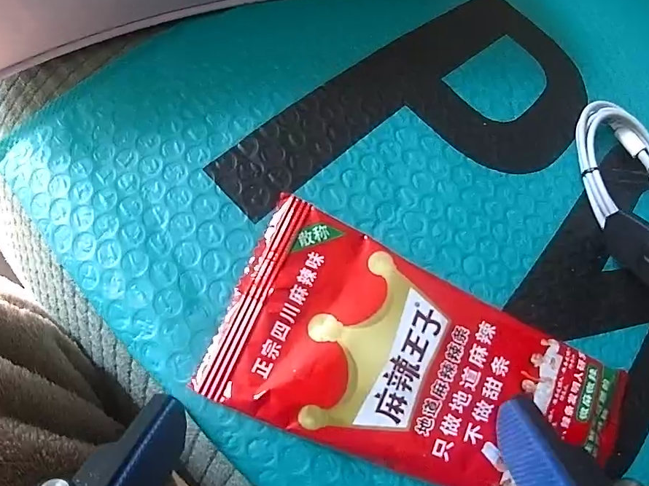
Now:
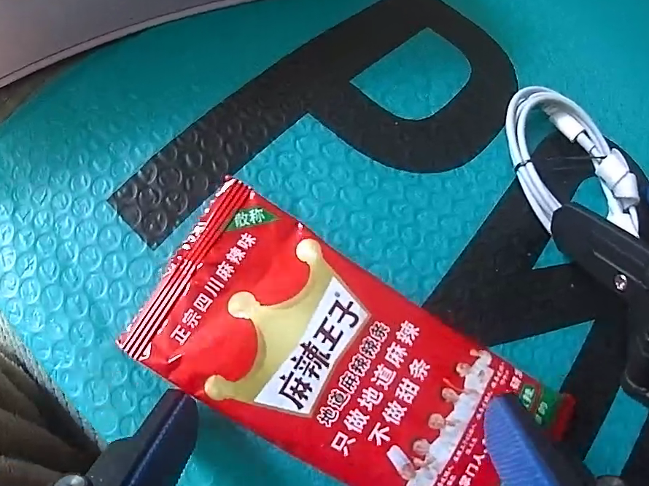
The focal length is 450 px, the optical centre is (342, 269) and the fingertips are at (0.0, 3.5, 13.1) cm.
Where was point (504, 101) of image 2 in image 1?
[576, 112]
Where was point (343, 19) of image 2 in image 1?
[430, 18]
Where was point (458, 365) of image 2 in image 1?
[532, 356]
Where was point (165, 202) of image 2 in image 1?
[268, 178]
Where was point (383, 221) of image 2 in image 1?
[477, 216]
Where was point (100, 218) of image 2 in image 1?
[196, 186]
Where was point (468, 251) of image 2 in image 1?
[548, 251]
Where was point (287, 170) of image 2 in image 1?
[389, 158]
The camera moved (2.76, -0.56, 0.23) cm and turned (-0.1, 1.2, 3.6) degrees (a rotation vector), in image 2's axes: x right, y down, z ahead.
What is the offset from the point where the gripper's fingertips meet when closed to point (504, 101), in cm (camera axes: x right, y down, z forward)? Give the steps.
Match in image 1: (576, 112)
Lens distortion: too large to triangulate
Depth by eye ≈ 17.3 cm
Right of the camera ≈ 6.9 cm
Down from the camera ≈ -7.1 cm
From the fingertips = (right, down, depth) - fingertips = (6.9, -7.1, 17.3) - (0.0, 3.5, 13.1) = (6.9, -10.6, 4.2) cm
If I closed now, would that point be between the fingertips? no
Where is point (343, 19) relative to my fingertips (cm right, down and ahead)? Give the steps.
Match in image 1: (430, 18)
Lens distortion: too large to triangulate
Depth by eye ≈ 17.1 cm
Right of the camera ≈ 0.1 cm
Down from the camera ≈ -10.7 cm
From the fingertips = (right, down, depth) - fingertips = (0.1, -10.7, 17.1) - (0.0, 3.5, 13.1) = (0.1, -14.2, 4.0) cm
If I closed now, would that point be between the fingertips? no
